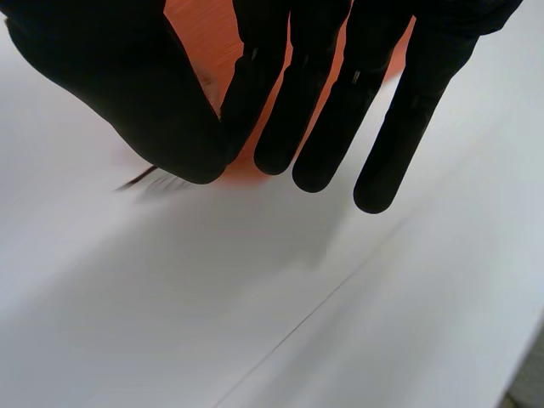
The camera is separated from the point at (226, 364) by 20.2 cm.
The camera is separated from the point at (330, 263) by 22.6 cm.
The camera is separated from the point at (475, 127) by 29.3 cm.
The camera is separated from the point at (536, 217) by 28.5 cm.
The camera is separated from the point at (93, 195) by 20.9 cm.
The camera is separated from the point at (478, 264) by 25.6 cm.
